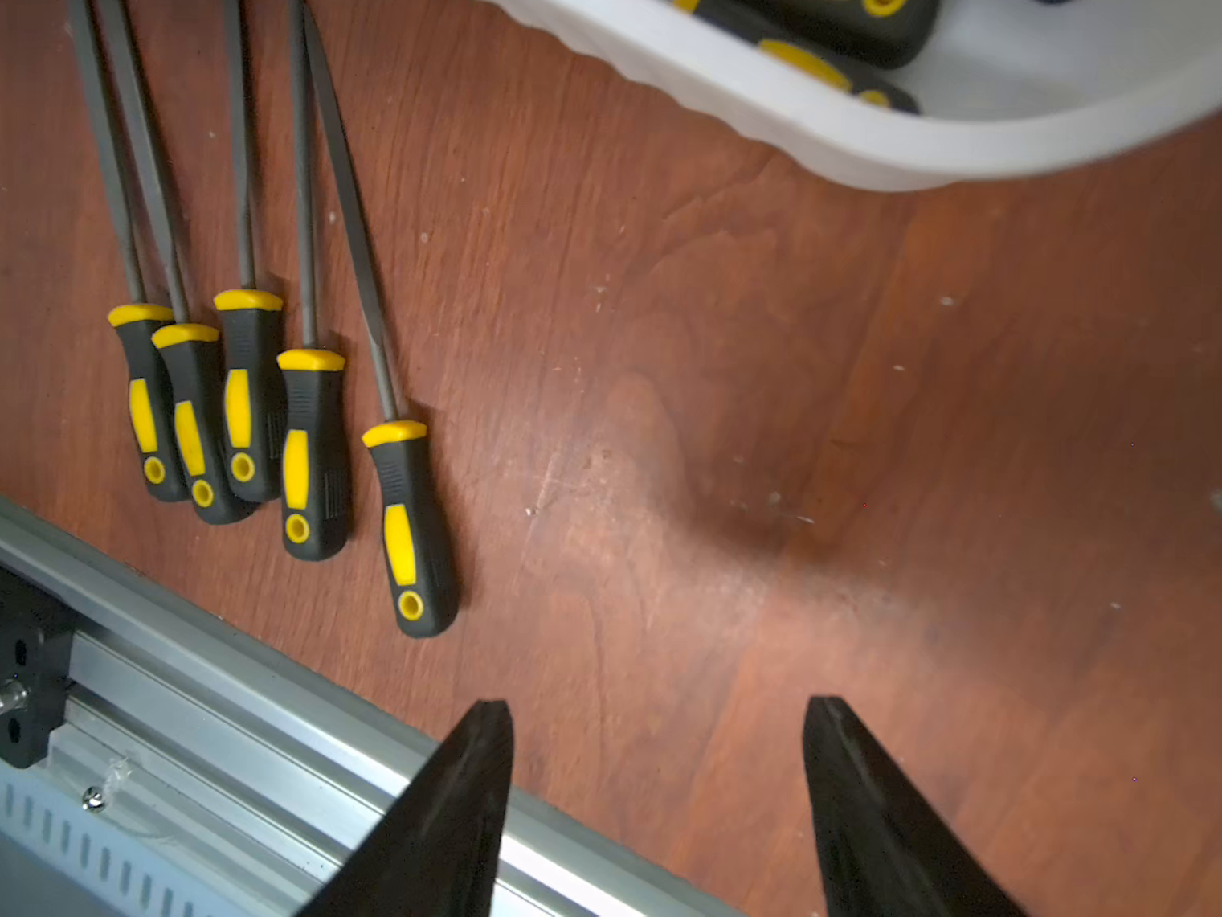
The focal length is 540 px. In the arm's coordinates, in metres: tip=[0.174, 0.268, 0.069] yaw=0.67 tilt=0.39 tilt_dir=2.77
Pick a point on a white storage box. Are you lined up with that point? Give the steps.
White storage box: at (1064, 64)
Spot straight below the gripper: (713, 589)
Error right in the image: about 0.076 m
Error up in the image: about 0.121 m
Image right, in the arm's axes = (cos(yaw), sin(yaw)) = (cos(0.67), sin(0.67)) = (0.784, 0.621)
Image up, in the arm's axes = (-sin(yaw), cos(yaw)) = (-0.621, 0.784)
Move = error right * image right + error up * image up = 0.076 * (0.784, 0.621) + 0.121 * (-0.621, 0.784) = (-0.016, 0.142) m
Goal = tip + move = (0.174, 0.268) + (-0.016, 0.142) = (0.158, 0.410) m
Distance to move = sqrt((-0.016)^2 + 0.142^2) = 0.143 m
Lined up (within 0.02 m)? 0.143 >= 0.02, so no
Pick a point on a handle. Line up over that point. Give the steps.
Handle: at (416, 537)
Spot straight below the gripper: (713, 589)
Error right in the image: about -0.088 m
Error up in the image: about 0.012 m
Image right, in the arm's axes = (cos(yaw), sin(yaw)) = (cos(0.67), sin(0.67)) = (0.784, 0.621)
Image up, in the arm's axes = (-sin(yaw), cos(yaw)) = (-0.621, 0.784)
Move = error right * image right + error up * image up = -0.088 * (0.784, 0.621) + 0.012 * (-0.621, 0.784) = (-0.076, -0.045) m
Goal = tip + move = (0.174, 0.268) + (-0.076, -0.045) = (0.098, 0.223) m
Distance to move = sqrt((-0.076)^2 + (-0.045)^2) = 0.088 m
Already lined up (within 0.02 m)? 0.088 >= 0.02, so no
